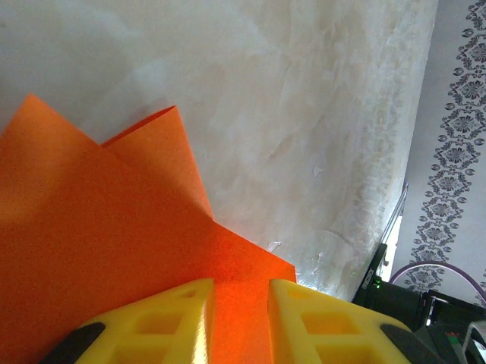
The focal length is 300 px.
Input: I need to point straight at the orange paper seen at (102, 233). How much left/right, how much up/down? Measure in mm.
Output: left: 30 millimeters, then up: 34 millimeters
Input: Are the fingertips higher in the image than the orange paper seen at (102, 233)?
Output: no
